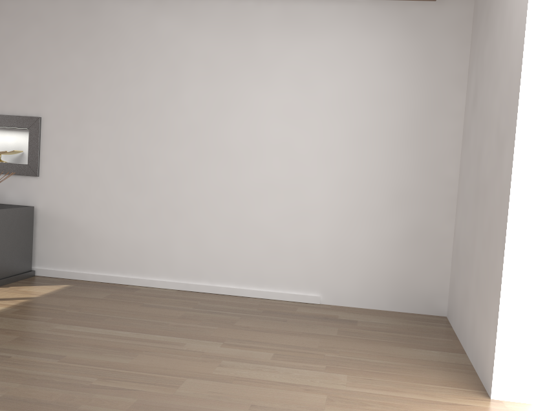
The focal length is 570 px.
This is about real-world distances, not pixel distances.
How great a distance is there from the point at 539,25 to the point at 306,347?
7.02 ft

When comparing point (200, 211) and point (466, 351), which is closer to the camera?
point (466, 351)

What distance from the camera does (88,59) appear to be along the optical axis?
487 cm

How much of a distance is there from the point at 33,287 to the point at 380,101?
3.11 meters

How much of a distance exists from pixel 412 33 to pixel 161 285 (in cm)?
286

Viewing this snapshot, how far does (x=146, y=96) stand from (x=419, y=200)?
94.1 inches

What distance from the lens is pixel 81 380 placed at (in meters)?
2.72

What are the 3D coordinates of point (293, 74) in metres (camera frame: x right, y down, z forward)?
(0.16, -1.04, 4.58)

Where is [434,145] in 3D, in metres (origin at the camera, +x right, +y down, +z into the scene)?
(1.25, -0.46, 4.43)

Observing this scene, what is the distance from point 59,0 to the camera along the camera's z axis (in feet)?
16.0

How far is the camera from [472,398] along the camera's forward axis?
9.16ft

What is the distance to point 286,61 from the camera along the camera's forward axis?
4.59 meters

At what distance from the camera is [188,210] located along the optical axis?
4.79 meters

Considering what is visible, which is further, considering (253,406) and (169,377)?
(169,377)

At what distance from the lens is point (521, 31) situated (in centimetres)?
277

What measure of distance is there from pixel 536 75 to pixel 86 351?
2.70 metres

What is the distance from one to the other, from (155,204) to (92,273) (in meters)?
0.83

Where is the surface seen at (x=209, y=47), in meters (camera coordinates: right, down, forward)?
(-0.52, -1.28, 4.69)

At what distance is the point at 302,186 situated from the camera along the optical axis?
4617mm

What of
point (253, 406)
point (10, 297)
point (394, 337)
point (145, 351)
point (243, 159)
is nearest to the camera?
point (253, 406)

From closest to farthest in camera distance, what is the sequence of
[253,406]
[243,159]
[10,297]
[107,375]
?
[253,406] → [107,375] → [10,297] → [243,159]

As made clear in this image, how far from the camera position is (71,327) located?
11.7 ft

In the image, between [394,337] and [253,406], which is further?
[394,337]
